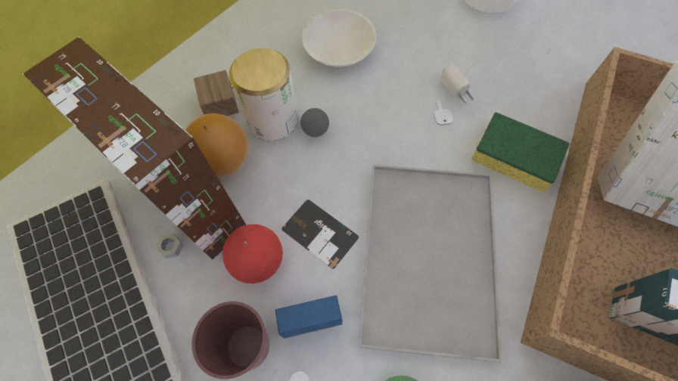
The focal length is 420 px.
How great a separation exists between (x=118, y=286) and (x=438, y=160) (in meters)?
0.432

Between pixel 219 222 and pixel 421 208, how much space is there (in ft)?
0.826

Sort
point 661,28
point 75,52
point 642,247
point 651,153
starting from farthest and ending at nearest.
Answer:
point 661,28 → point 642,247 → point 651,153 → point 75,52

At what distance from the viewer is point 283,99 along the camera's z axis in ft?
1.729

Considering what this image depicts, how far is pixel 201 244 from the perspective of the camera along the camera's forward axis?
47.9 centimetres

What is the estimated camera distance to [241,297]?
507 mm

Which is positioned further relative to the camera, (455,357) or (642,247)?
(642,247)

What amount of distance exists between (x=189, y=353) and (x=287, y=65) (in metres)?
0.355

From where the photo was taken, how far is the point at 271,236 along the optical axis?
48.4 cm

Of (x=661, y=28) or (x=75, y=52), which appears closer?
(x=75, y=52)

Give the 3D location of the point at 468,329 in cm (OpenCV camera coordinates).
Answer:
(14.8, 15.9, 48.5)

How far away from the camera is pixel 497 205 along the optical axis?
21.72 inches

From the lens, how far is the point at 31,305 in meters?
0.493

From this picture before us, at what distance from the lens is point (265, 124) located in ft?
1.823

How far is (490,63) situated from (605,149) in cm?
20.4

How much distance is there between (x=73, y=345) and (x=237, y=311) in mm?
198

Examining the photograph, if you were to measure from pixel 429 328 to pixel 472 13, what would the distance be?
509 mm

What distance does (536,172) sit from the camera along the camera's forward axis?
535mm

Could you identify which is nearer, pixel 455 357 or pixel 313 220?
pixel 455 357

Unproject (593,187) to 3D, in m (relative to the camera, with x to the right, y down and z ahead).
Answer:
(0.334, -0.003, 0.557)

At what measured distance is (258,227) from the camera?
0.488m

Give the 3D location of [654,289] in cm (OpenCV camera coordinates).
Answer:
(31.6, 10.0, 42.6)

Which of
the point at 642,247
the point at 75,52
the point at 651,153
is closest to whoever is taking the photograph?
the point at 75,52
